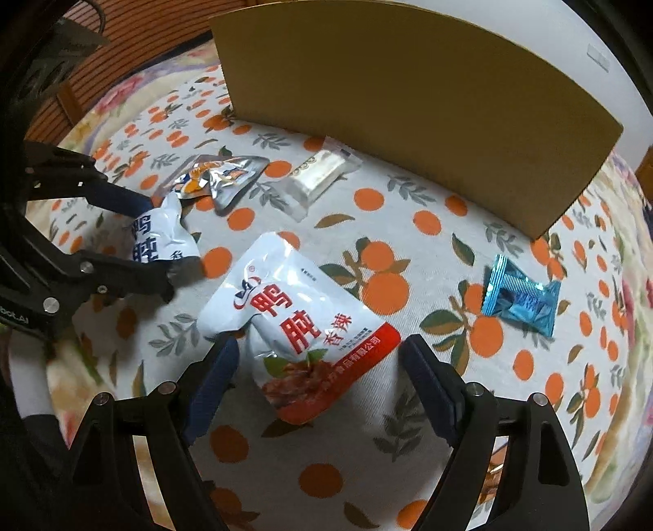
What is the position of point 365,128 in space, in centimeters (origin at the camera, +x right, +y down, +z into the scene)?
(3.4, -10.4, 16.1)

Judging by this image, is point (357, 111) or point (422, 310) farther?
point (357, 111)

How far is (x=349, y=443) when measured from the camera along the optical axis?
0.322ft

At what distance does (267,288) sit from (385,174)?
121mm

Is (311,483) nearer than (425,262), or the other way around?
(311,483)

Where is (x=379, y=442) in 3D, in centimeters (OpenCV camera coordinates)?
(2.8, 8.2, 9.7)

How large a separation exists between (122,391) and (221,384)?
0.088 metres

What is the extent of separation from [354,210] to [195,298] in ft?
0.369

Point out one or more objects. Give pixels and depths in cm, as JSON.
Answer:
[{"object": "small blue wrapped sweet", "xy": [518, 298], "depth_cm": 11.1}]

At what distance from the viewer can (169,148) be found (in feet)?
0.688

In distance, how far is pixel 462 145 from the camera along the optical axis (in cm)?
12.7

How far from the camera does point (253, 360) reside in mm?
109

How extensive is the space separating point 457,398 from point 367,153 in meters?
0.179

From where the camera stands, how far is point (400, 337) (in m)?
0.116

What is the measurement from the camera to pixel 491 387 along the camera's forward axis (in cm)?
10.4

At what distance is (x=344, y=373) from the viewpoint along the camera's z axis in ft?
0.335

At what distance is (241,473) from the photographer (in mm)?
90

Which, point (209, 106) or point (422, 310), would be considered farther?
point (209, 106)
